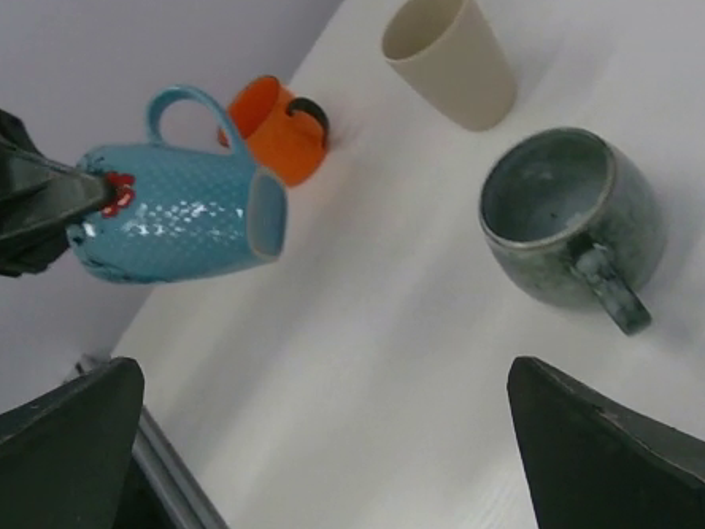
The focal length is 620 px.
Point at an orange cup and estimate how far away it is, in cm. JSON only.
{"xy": [285, 129], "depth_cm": 61.5}
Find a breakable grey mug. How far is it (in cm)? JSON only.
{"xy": [602, 240], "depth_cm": 32.5}
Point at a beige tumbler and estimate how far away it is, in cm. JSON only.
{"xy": [440, 43], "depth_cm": 44.2}
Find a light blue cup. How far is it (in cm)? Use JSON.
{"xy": [192, 213], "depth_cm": 32.6}
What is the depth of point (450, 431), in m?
0.415
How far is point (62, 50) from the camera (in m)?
0.689
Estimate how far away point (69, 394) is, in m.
0.112
